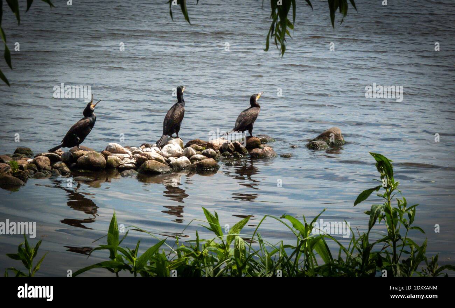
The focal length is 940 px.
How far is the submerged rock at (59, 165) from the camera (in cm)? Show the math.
Opposite edges: (51, 166), (65, 164)
True span ≈ 21.5 cm
Span in pixels = √((65 - 51)² + (166 - 164)²) = 14 px
Depth = focal length · true span / span in pixels = 940 · 21.5 / 14 = 1443.6 cm
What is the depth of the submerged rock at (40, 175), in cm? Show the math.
Opposite edges: (33, 175), (46, 175)
True span ≈ 19.9 cm
Span in pixels = 46 - 33 = 13 px
Depth = focal length · true span / span in pixels = 940 · 19.9 / 13 = 1438.9 cm
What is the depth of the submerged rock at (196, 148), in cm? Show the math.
Opposite edges: (190, 145), (203, 150)
True span ≈ 25.7 cm
Span in pixels = √((203 - 190)² + (150 - 145)²) = 14 px
Depth = focal length · true span / span in pixels = 940 · 25.7 / 14 = 1725.6 cm
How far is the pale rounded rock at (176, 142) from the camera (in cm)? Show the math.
Opposite edges: (167, 141), (184, 147)
True span ≈ 32.6 cm
Span in pixels = √((184 - 167)² + (147 - 141)²) = 18 px
Depth = focal length · true span / span in pixels = 940 · 32.6 / 18 = 1702.4 cm
